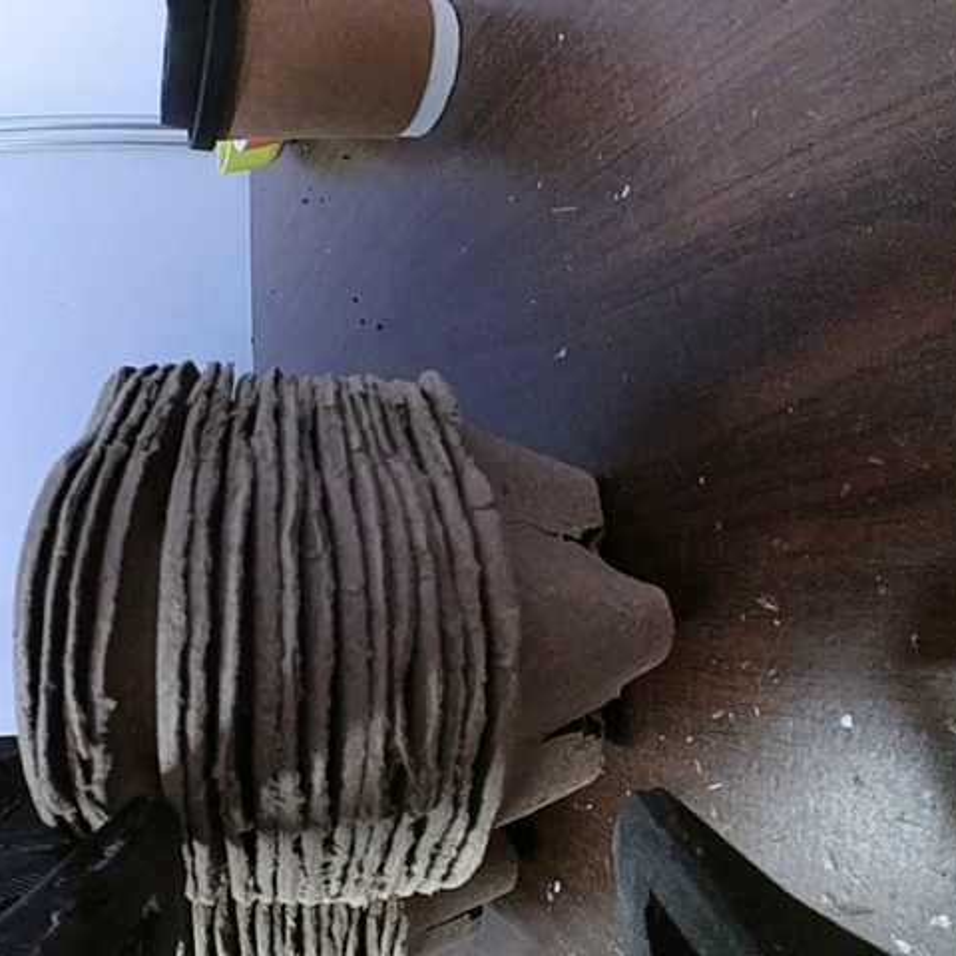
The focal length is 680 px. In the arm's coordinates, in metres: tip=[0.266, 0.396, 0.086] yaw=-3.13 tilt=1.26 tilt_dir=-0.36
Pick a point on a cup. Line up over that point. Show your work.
Cup: pixel (255, 68)
Spot straight below the gripper: (474, 819)
Offset right in the picture ~ -0.118 m
Offset up in the picture ~ 0.184 m
Picture right, in the arm's axes = (cos(yaw), sin(yaw)) = (cos(-3.13), sin(-3.13)) = (-1.000, -0.012)
Picture up, in the arm's axes = (-sin(yaw), cos(yaw)) = (0.012, -1.000)
Move = offset right * picture right + offset up * picture up = -0.118 * (-1.000, -0.012) + 0.184 * (0.012, -1.000) = (0.120, -0.183) m
Goal = tip + move = (0.266, 0.396) + (0.120, -0.183) = (0.386, 0.213) m
Distance to move = sqrt(0.120**2 + (-0.183)**2) = 0.219 m
Lined up already (within 0.02 m)? 0.219 >= 0.02, so no
